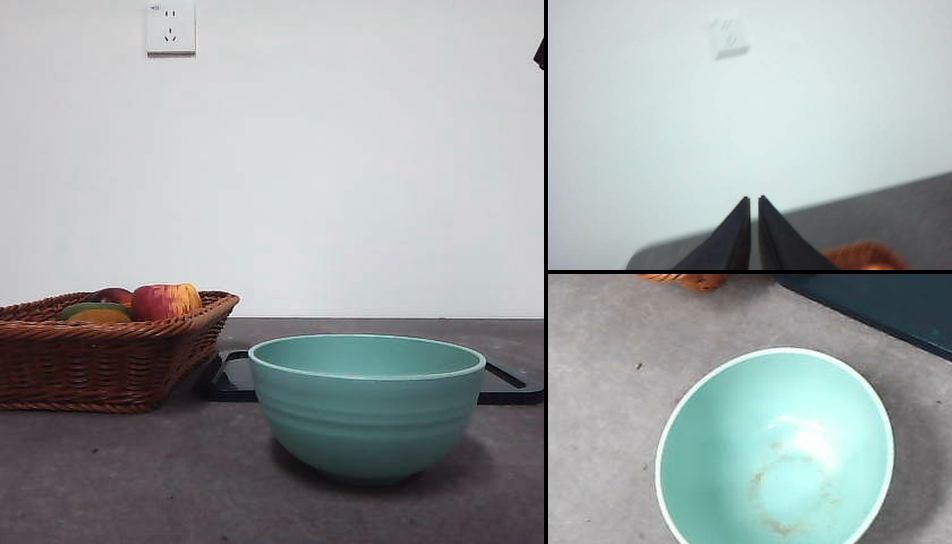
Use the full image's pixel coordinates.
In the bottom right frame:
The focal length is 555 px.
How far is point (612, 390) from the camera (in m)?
0.392
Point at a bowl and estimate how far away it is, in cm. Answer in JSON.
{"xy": [773, 462], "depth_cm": 32.8}
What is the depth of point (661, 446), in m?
0.295
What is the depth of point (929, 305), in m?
0.328
